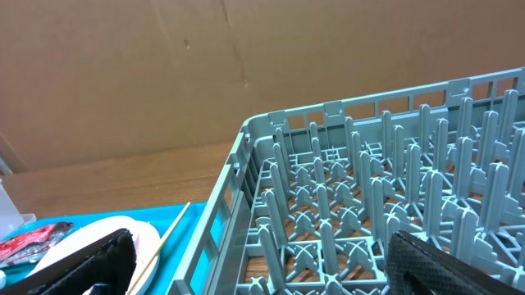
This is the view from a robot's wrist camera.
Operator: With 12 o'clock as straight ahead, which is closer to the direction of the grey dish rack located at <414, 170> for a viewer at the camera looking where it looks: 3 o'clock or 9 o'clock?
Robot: 3 o'clock
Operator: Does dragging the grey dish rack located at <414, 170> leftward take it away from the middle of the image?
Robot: no
